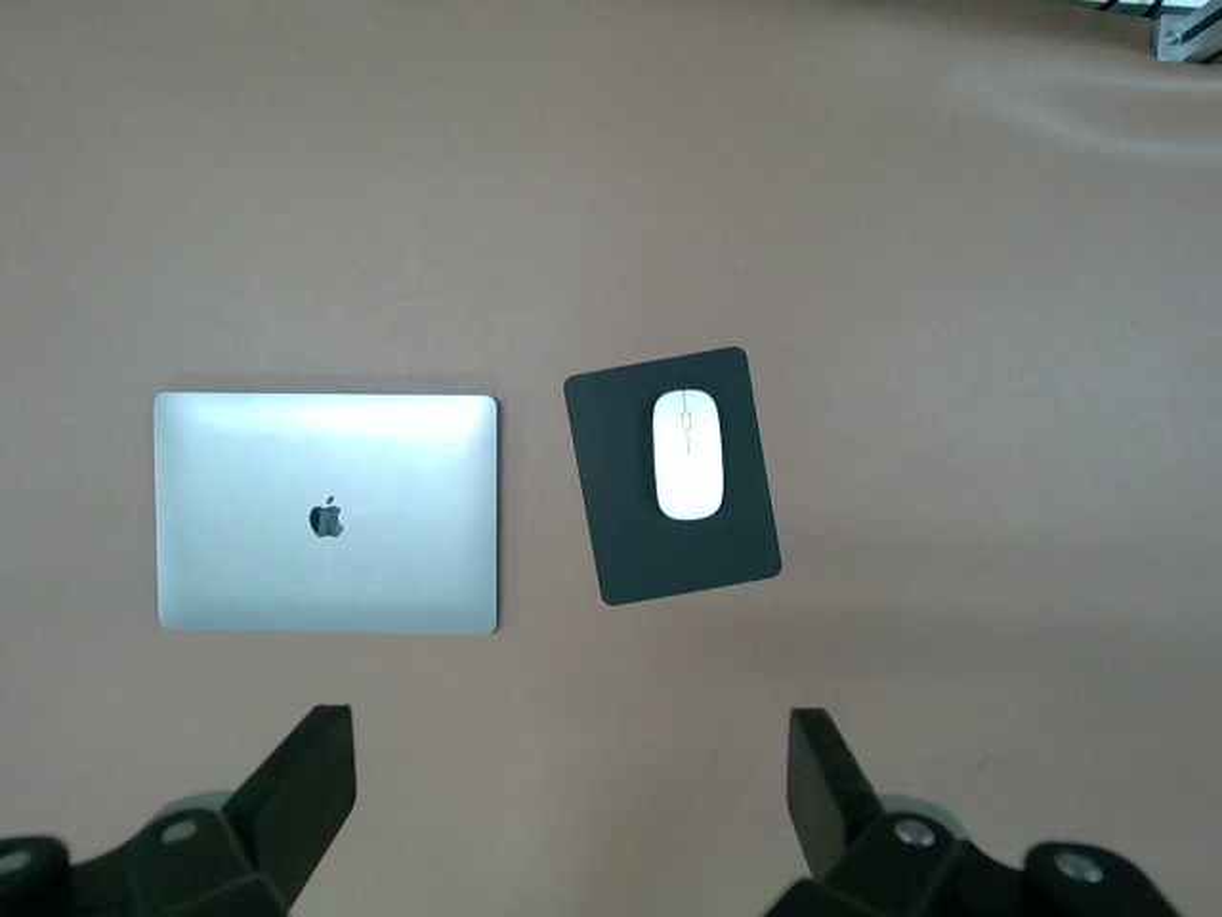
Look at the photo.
Which is smaller in real life, the silver laptop or the mouse? -> mouse
Imagine someone sliding the mouse over to the silver laptop. Right or left, in the image? -> left
